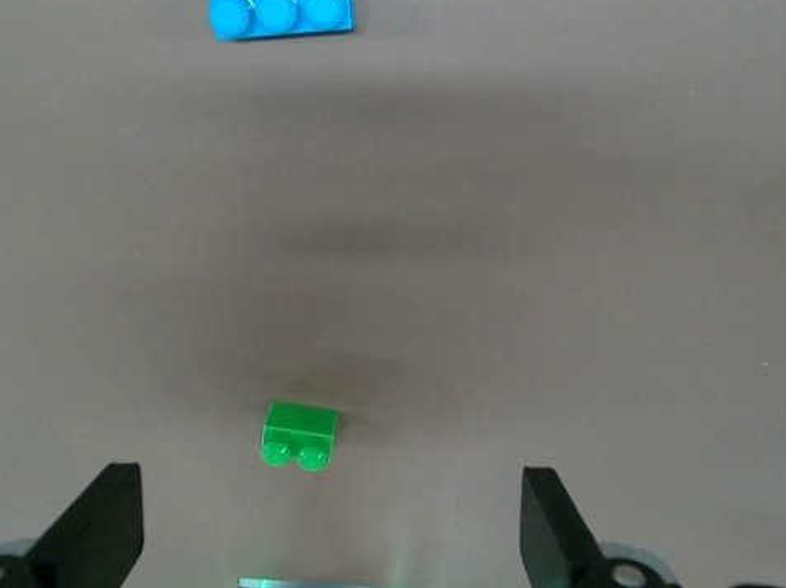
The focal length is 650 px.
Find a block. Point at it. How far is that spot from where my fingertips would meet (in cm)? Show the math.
Where the fingertips would meet: pixel (334, 480), depth ≈ 16.4 cm
Block: pixel (287, 10), depth ≈ 42.4 cm
Ahead = object depth − fingertip depth = 42.4 − 16.4 = 26.0 cm
Right of the fingertips ≈ -4.7 cm
Down from the fingertips ≈ -21.2 cm
Straight-line distance = √(ahead² + right² + down²) = √(26.0² + (-4.7)² + (-21.2)²) = 33.9 cm
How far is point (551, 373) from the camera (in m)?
0.578
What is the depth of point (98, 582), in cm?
12.9
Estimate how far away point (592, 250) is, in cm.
53.2
